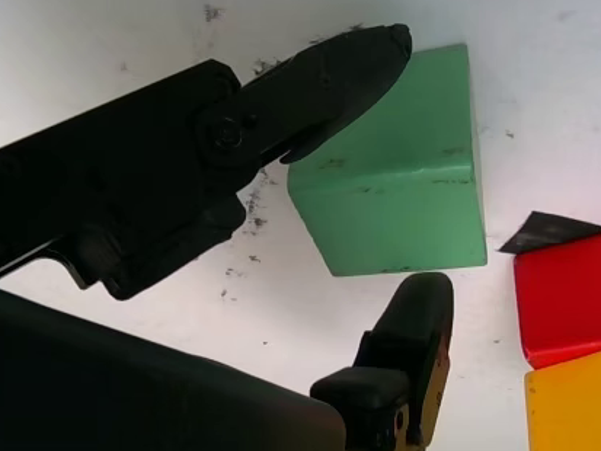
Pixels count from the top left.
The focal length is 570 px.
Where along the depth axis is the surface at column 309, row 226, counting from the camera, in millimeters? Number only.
166
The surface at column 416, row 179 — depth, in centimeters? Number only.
14.6
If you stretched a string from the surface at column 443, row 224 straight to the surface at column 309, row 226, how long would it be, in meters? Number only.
0.038
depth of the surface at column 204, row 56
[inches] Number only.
7.2
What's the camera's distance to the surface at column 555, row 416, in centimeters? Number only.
20.7
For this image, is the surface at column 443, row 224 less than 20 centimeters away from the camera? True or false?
True.
